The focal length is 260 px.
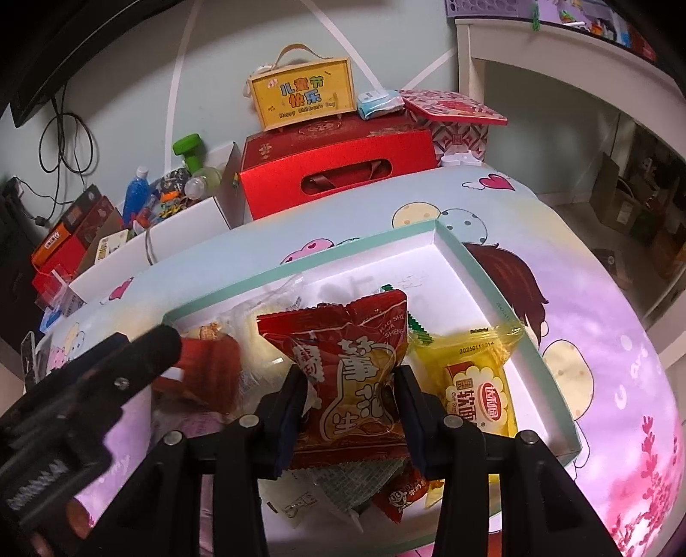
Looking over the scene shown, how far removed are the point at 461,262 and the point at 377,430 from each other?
0.167 m

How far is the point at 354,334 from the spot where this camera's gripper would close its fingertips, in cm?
3.1

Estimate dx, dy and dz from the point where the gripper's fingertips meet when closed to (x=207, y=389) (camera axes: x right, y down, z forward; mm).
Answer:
(-89, 18, 14)

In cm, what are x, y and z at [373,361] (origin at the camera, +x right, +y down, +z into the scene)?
(1.0, 2.2, 9.8)

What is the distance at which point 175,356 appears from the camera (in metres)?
0.098

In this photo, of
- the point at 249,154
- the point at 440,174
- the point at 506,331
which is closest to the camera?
the point at 506,331

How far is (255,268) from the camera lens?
0.278 meters

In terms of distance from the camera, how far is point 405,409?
87mm

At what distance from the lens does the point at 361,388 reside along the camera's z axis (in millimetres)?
93

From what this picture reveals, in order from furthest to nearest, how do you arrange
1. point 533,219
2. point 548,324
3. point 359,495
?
1. point 533,219
2. point 548,324
3. point 359,495

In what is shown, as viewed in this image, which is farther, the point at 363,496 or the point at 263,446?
the point at 363,496

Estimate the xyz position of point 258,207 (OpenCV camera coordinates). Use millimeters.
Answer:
(-139, -149, 380)

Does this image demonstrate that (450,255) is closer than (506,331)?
No

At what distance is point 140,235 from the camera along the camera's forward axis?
321mm

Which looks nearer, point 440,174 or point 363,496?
point 363,496

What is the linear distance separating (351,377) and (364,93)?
601mm

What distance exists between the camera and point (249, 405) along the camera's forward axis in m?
0.152

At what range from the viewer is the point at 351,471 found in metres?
0.112

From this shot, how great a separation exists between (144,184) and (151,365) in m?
0.628

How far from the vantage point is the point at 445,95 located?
0.426m

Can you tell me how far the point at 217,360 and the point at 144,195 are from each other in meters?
0.598

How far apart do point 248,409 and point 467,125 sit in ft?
1.984

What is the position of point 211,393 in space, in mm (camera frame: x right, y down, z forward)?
(-85, 57, 143)

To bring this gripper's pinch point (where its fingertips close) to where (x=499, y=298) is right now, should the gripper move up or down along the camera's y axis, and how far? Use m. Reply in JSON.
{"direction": "up", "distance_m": 0.039}

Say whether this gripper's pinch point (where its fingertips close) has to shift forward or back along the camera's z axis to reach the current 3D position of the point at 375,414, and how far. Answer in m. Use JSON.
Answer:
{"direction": "back", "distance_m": 0.036}

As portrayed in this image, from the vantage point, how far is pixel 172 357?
0.097m

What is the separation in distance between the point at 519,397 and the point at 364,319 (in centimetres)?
13.3
